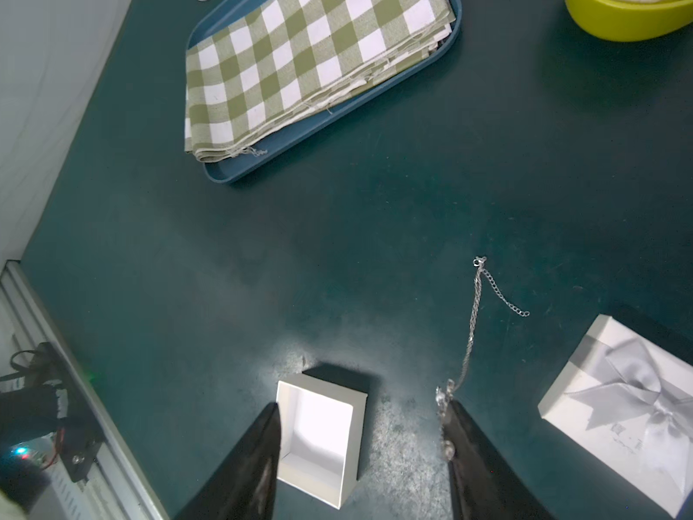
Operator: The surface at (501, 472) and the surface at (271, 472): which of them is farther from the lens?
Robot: the surface at (271, 472)
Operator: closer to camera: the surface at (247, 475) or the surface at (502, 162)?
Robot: the surface at (247, 475)
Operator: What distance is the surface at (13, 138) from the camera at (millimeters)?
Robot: 480mm
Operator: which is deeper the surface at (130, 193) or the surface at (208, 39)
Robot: the surface at (130, 193)
